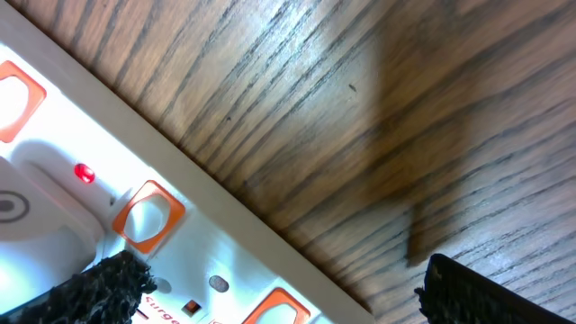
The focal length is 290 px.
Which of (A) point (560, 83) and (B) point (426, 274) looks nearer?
(A) point (560, 83)

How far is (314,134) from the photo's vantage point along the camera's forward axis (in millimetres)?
92

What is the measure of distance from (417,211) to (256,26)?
76 mm

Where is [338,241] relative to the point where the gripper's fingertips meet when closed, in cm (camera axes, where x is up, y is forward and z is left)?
(0.6, 1.1, -1.9)

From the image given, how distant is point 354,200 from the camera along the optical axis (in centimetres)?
9.8

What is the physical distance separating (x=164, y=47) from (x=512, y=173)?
4.40 inches

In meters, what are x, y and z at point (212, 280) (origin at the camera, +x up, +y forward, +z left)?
(-0.039, 0.095, 0.024)

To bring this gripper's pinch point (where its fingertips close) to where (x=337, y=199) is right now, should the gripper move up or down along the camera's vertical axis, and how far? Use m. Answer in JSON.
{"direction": "up", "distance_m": 0.022}

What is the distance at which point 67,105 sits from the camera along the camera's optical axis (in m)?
0.087

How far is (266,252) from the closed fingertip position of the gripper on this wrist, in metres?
0.008

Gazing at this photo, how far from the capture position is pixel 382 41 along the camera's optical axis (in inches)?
3.09

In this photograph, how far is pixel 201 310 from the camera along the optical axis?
0.100 m

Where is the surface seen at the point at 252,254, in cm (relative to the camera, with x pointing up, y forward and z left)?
(-3.0, 9.4, 1.1)

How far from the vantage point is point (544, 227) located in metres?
0.088

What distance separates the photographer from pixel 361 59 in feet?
0.267

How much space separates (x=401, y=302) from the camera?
110 millimetres

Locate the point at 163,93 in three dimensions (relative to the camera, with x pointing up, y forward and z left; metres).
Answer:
(0.023, 0.098, 0.041)

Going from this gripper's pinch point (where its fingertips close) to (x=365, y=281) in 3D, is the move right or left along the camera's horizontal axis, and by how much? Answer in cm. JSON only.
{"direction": "right", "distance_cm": 3.0}

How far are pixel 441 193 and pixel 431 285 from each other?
0.029 meters

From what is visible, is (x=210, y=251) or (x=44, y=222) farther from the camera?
(x=210, y=251)

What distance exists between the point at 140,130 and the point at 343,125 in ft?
0.217

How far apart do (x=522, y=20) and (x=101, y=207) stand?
0.127 m

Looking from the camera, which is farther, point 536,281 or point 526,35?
point 536,281

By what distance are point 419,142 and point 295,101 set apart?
39mm

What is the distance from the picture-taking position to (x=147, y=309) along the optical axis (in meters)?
0.103
